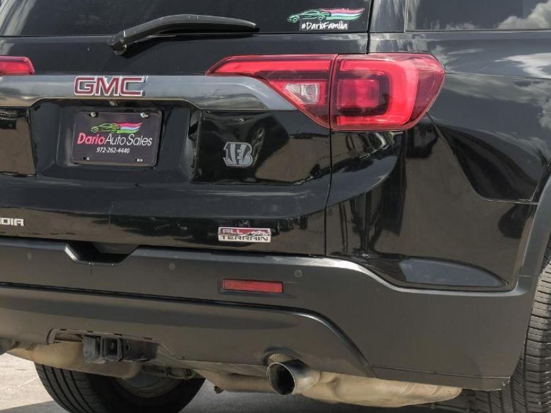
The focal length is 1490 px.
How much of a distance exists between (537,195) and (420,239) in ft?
1.32

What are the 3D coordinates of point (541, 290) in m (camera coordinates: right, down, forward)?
(0.77, 0.24, 4.35)

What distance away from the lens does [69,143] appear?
14.8ft

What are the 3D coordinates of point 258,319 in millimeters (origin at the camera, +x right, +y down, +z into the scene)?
(-47, 315, 4148)

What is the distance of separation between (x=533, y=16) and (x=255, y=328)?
4.34 feet

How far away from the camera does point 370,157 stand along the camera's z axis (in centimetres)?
409

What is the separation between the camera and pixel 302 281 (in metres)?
4.10

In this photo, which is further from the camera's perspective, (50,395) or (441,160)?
(50,395)

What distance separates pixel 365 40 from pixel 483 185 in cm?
53

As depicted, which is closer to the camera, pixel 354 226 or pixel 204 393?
pixel 354 226

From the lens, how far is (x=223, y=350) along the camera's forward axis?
4262 millimetres

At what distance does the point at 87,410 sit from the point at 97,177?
1363 millimetres

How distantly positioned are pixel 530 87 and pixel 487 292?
25.0 inches

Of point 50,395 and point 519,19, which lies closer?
point 519,19

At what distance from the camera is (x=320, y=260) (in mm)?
4099

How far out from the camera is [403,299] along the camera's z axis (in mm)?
4120

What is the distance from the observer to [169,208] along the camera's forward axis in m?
4.27

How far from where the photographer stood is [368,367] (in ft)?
13.8

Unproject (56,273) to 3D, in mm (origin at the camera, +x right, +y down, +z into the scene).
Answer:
(-657, 203, 4463)

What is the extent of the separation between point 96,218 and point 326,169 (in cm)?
73

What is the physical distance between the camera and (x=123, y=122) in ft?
14.5
